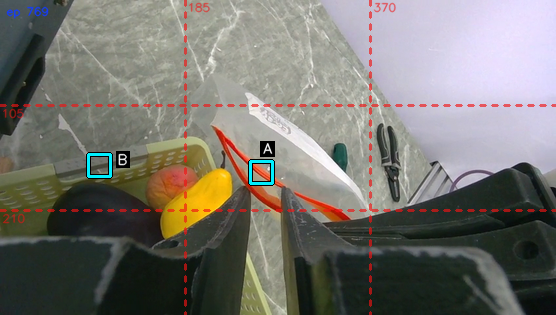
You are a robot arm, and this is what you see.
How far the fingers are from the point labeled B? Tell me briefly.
Close to 202 mm.
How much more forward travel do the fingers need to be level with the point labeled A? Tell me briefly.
Close to 14 mm.
